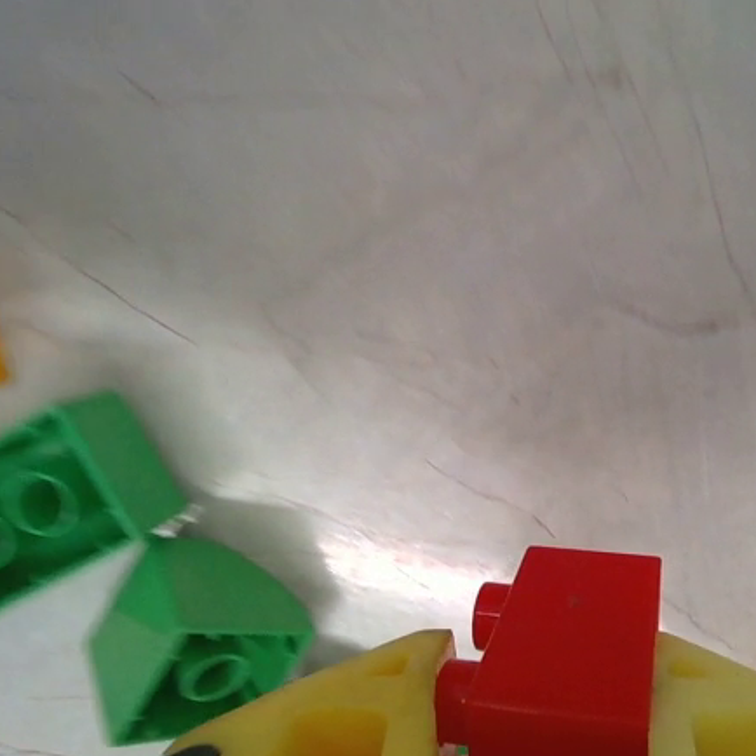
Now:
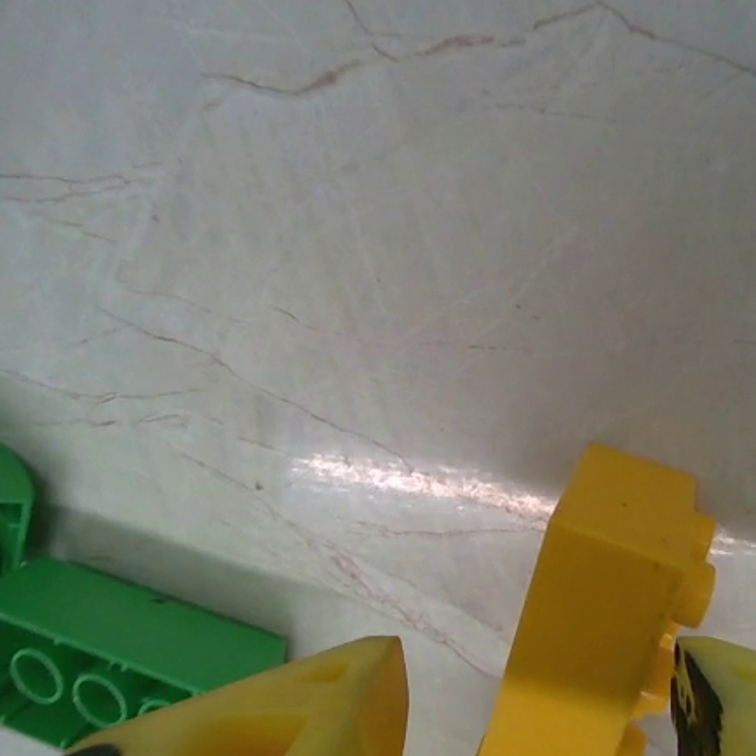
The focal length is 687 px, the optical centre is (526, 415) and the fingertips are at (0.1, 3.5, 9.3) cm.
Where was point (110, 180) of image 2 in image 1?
[480, 361]
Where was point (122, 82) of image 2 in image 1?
[518, 287]
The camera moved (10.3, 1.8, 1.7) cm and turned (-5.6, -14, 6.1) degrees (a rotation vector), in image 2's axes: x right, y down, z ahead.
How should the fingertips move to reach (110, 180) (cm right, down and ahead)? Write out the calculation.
Match in image 1: (480, 361)
Lens distortion: small
Without the rotation = (480, 361) rotated by (5.6, 14, -6.1) degrees = (640, 288)
Disparity in x = 640 - 110 = 530 px
Pixels from centre = 640 - 526 = 114 px
Depth = (focal length * move right - pixels from centre * move ahead) / disparity = (687 * 10.3 - 114 * 1.7) / 530 = (7076.1 - 193.8) / 530 = 6882.3 / 530 = 13.0 cm
Right of the camera = (x - centre x) * depth / focal length = (110 - 526) * 13.0 / 687 = -7.9 cm
Down from the camera = (y - centre y) * depth / focal length = (180 - 415) * 13.0 / 687 = -4.4 cm
From the fingertips = (right, down, depth) - fingertips = (-7.9, -4.4, 13.0) - (0.1, 3.5, 9.3) = (-8.0, -7.9, 3.7) cm
Would the fingertips close on that exact spot? no
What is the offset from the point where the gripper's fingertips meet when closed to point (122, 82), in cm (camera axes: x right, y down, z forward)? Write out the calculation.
Match in image 1: (518, 287)
Lens distortion: small
Without the rotation = (518, 287) rotated by (5.6, 14, -6.1) degrees = (672, 204)
Disparity in x = 672 - 122 = 550 px
Pixels from centre = 672 - 526 = 146 px
Depth = (focal length * move right - pixels from centre * move ahead) / disparity = (687 * 10.3 - 146 * 1.7) / 550 = (7076.1 - 248.2) / 550 = 6827.9 / 550 = 12.4 cm
Right of the camera = (x - centre x) * depth / focal length = (122 - 526) * 12.4 / 687 = -7.3 cm
Down from the camera = (y - centre y) * depth / focal length = (82 - 415) * 12.4 / 687 = -6.0 cm
From the fingertips = (right, down, depth) - fingertips = (-7.3, -6.0, 12.4) - (0.1, 3.5, 9.3) = (-7.4, -9.5, 3.1) cm
Would the fingertips close on that exact spot? no
